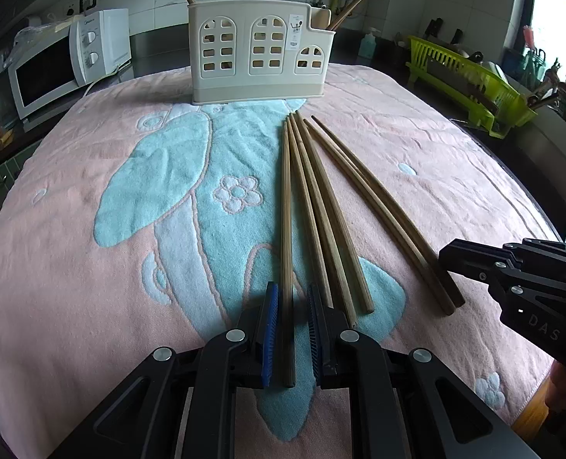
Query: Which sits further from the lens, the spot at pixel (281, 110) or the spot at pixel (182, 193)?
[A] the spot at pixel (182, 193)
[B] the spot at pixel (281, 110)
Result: B
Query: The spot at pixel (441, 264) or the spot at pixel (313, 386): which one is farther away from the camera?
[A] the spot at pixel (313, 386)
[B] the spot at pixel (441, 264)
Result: B
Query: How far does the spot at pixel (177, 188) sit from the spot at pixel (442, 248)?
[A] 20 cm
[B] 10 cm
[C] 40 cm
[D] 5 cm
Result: A
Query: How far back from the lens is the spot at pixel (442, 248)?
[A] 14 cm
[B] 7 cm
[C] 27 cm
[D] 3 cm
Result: A
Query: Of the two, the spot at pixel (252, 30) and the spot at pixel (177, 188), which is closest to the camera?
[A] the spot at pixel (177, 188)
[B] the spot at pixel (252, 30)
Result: A
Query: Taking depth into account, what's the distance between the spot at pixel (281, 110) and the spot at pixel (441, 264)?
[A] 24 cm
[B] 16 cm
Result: A
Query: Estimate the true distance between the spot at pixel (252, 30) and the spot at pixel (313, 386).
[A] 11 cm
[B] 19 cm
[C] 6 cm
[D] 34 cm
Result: D
